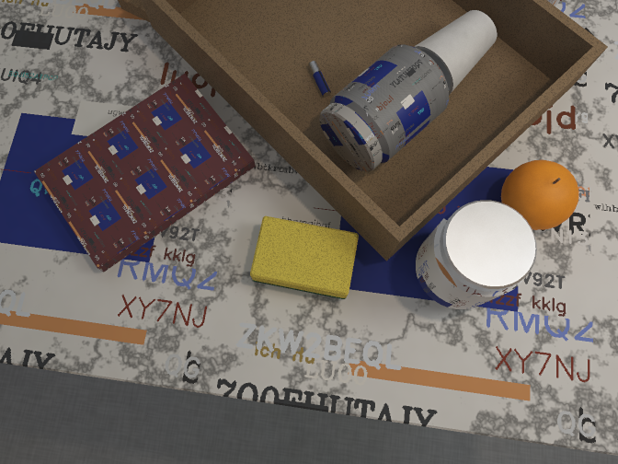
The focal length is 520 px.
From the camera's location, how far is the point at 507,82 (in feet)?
1.989

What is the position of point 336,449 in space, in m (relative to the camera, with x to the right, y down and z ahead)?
(0.057, 0.463, 1.105)

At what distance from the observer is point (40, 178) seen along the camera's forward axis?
0.550m

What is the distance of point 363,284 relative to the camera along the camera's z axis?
0.540 metres

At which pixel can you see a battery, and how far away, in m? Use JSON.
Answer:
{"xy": [319, 78], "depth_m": 0.593}

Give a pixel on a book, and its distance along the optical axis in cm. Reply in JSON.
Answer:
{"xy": [143, 171], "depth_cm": 55.3}

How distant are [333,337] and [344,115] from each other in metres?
0.220

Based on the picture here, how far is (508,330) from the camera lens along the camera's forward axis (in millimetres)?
529

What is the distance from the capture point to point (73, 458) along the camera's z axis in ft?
3.574

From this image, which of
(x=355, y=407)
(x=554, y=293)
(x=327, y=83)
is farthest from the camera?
(x=327, y=83)

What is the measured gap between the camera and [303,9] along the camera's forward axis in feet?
2.074

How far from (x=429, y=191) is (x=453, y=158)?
48mm

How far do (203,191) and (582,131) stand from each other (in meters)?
0.426

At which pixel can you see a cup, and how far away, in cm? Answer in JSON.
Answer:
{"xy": [460, 45], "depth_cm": 54.9}

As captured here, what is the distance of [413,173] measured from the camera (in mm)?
573

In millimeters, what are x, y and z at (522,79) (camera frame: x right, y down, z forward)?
(245, -175, 608)

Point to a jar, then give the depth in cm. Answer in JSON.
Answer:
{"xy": [475, 255], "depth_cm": 44.4}

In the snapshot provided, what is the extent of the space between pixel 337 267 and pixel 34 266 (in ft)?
1.055

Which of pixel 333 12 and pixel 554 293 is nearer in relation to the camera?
pixel 554 293

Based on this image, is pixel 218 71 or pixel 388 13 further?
pixel 388 13

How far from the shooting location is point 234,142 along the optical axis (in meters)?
0.565
